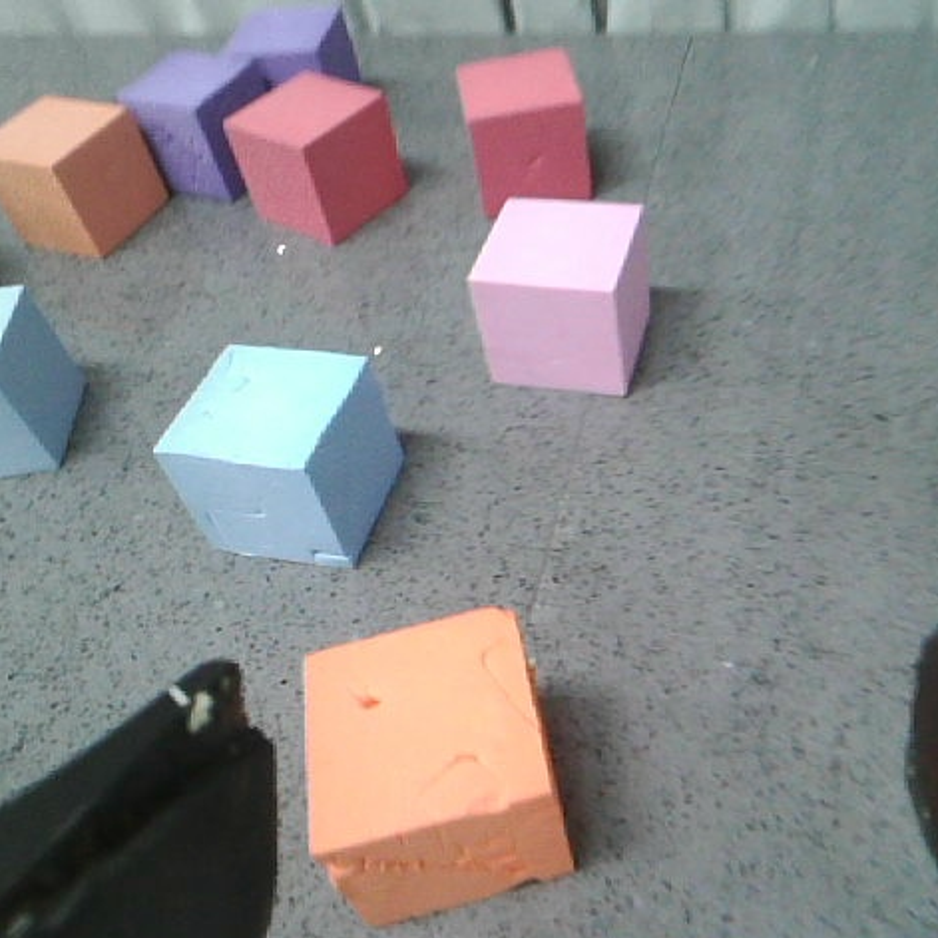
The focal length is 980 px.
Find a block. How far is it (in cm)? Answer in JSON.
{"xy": [435, 801], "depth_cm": 25.5}
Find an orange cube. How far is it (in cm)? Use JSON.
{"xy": [66, 168], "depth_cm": 51.6}
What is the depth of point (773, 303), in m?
0.46
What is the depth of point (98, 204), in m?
0.54
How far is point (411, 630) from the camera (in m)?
0.29
